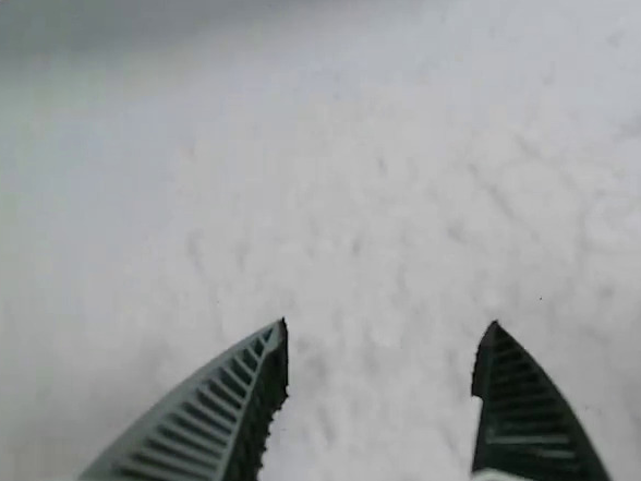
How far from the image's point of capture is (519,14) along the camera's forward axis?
0.297 metres

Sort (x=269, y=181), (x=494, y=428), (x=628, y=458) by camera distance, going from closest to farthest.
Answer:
(x=494, y=428) → (x=628, y=458) → (x=269, y=181)

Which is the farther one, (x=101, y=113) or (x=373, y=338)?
(x=101, y=113)

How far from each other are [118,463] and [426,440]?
0.145 m

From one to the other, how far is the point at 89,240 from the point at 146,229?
0.098 ft

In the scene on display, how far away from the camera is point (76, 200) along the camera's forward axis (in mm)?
272

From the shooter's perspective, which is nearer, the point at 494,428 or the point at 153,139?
the point at 494,428

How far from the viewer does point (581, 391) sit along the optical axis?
0.649 feet

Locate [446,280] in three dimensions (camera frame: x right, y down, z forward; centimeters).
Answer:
(5.8, 1.9, 22.7)

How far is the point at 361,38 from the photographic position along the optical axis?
304 mm

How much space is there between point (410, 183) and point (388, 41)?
10.2 centimetres

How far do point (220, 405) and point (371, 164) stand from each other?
0.610 ft

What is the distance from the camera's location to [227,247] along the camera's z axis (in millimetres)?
249

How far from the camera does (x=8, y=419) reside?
0.217 metres

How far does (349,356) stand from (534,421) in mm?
128

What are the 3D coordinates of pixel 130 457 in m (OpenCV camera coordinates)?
(-0.033, 0.037, 0.084)

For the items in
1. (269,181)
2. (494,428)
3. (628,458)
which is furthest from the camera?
(269,181)

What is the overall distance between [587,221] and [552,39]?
4.70 inches

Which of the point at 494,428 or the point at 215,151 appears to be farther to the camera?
the point at 215,151

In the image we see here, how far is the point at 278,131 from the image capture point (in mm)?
280

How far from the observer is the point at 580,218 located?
0.232 meters

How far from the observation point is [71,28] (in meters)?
0.340

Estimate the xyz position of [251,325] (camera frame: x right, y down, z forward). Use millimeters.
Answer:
(-32, 40, 229)
